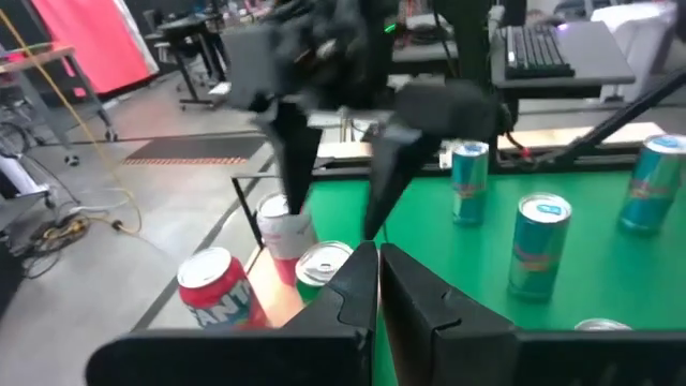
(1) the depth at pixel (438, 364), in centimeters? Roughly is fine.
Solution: approx. 6 cm
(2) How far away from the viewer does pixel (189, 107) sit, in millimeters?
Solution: approx. 4283 mm
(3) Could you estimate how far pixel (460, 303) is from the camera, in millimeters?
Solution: approx. 66 mm
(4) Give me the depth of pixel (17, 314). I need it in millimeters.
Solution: approx. 1820 mm
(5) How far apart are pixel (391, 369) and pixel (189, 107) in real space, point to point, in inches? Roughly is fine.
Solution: approx. 179 in
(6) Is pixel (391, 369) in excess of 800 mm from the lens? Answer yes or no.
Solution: no
